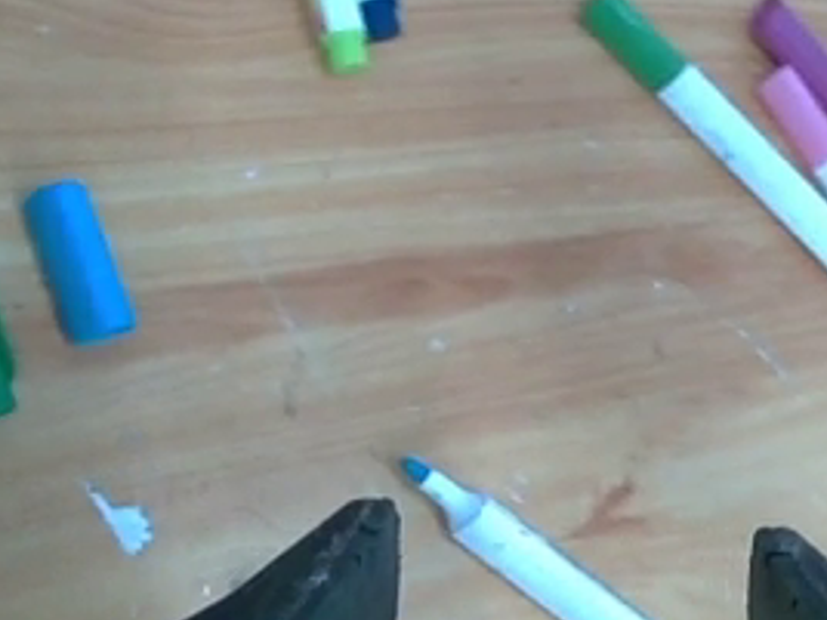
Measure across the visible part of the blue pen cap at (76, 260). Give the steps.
Real size ≈ 3.2 cm
Opposite edges: (52, 187), (104, 342)
Apparent size = √((104 − 52)² + (342 − 187)²) = 163 px
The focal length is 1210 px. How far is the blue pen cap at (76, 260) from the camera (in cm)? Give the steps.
Distance = focal length × real size ÷ apparent size = 1210 × 3.2 ÷ 163 = 23.8 cm
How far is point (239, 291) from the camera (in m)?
0.258
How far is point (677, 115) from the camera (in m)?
0.332
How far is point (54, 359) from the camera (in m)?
0.235
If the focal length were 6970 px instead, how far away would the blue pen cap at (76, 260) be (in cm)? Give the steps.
Distance = focal length × real size ÷ apparent size = 6970 × 3.2 ÷ 163 = 136.8 cm
